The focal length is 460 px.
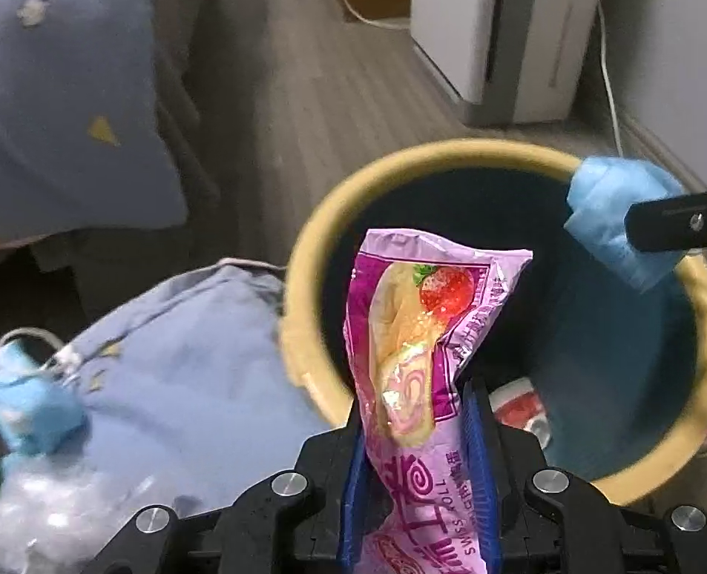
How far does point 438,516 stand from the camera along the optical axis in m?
0.097

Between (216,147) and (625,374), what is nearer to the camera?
(625,374)

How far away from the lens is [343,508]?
75mm

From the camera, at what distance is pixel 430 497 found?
9.7cm

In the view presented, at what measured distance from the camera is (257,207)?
26.96 inches

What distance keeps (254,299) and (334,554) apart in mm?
227

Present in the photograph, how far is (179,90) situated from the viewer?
61.9cm

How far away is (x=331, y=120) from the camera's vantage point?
82.6cm

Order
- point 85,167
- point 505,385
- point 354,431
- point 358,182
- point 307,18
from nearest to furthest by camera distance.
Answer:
point 354,431, point 358,182, point 85,167, point 505,385, point 307,18

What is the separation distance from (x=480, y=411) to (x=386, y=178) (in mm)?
224

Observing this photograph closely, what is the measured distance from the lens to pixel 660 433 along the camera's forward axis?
0.195 meters

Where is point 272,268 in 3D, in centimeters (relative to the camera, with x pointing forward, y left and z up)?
(34.2, 6.1, 1.4)

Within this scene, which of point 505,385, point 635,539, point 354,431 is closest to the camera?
point 635,539

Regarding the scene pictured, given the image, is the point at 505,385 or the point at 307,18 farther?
the point at 307,18

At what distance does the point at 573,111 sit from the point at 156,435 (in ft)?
3.053

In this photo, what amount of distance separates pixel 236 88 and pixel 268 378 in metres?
0.893

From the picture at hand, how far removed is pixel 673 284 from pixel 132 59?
0.454 m

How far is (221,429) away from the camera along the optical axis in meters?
0.222

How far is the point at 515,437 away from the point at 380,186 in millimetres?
228

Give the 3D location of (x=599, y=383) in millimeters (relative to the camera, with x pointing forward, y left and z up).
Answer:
(350, -211, -85)

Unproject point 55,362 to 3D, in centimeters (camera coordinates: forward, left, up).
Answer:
(25.3, 20.0, -4.9)

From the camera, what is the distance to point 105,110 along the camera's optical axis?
34.3 cm

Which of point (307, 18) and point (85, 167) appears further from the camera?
point (307, 18)
